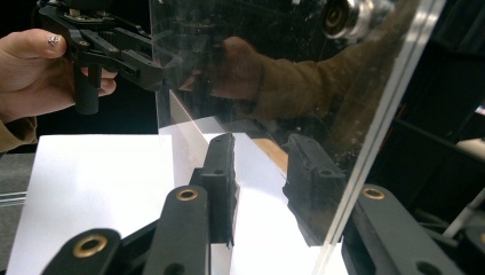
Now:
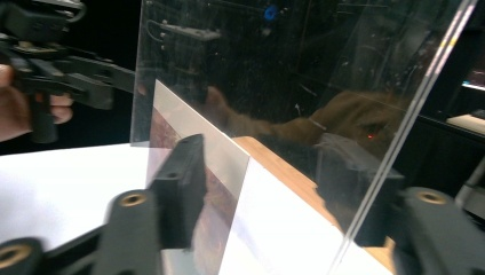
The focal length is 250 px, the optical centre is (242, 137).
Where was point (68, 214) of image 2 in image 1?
[111, 195]
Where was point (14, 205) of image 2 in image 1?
[65, 181]
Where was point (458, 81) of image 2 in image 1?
[472, 106]
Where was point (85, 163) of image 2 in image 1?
[121, 149]
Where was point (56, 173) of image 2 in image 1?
[97, 156]
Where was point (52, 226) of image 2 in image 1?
[99, 204]
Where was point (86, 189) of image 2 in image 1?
[124, 174]
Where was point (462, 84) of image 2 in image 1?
[476, 109]
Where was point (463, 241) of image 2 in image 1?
on the gripper
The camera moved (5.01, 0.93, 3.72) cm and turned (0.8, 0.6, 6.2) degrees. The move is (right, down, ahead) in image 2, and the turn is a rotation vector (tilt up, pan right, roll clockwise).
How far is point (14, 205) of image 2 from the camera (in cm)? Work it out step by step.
Same point in image 1: (65, 181)
Lens distortion: small
With the camera's turn undone = (65, 181) rotated by (-0.8, -0.6, -6.2) degrees = (67, 204)
Disparity in x = 67 - 14 = 53 px
Pixels from centre = 67 - 242 = -175 px
Depth = (focal length * move right - pixels from centre * move ahead) / disparity = (250 * 5.01 - (-175) * 3.72) / 53 = (1252.5 - (-651)) / 53 = 1903.5 / 53 = 35.9 cm
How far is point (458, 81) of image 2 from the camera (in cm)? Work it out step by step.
Same point in image 1: (472, 106)
Lens distortion: small
With the camera's turn undone = (472, 106) rotated by (-0.8, -0.6, -6.2) degrees = (462, 86)
Disparity in y = 86 - 81 = 5 px, too small to triangulate
Depth by eye: about 126.0 cm
